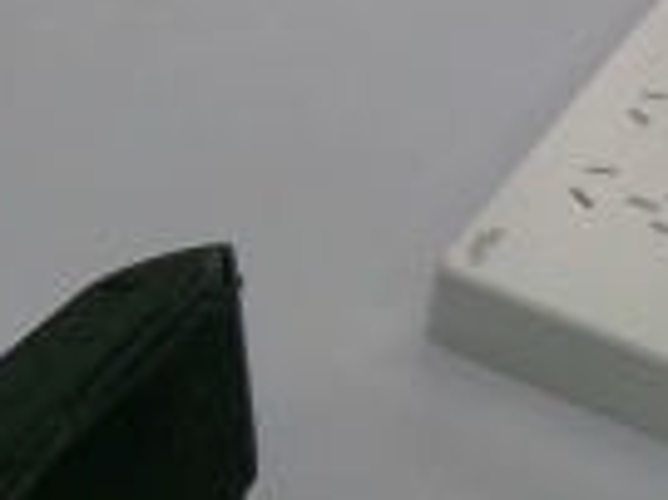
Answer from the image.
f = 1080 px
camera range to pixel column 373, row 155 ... 321 mm
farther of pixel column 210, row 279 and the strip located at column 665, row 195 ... The strip located at column 665, row 195
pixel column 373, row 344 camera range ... 265 mm
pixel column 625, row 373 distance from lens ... 236 mm
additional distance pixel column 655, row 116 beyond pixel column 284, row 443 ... 54 mm
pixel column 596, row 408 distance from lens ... 247 mm
